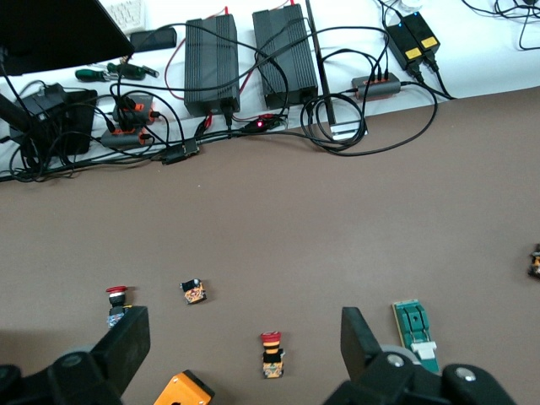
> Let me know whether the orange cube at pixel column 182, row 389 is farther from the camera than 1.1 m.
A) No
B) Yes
A) No
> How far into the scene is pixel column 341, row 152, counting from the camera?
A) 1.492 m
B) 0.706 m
B) 0.706 m
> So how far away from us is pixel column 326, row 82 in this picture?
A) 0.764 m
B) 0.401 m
A) 0.764 m
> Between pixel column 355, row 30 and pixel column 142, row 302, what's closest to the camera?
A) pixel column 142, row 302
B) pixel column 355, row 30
A) pixel column 142, row 302
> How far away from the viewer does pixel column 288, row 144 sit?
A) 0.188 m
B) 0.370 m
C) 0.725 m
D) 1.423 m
C) 0.725 m
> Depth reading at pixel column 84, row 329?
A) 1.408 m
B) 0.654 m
B) 0.654 m
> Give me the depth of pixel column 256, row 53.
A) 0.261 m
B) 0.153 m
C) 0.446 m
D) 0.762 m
D) 0.762 m
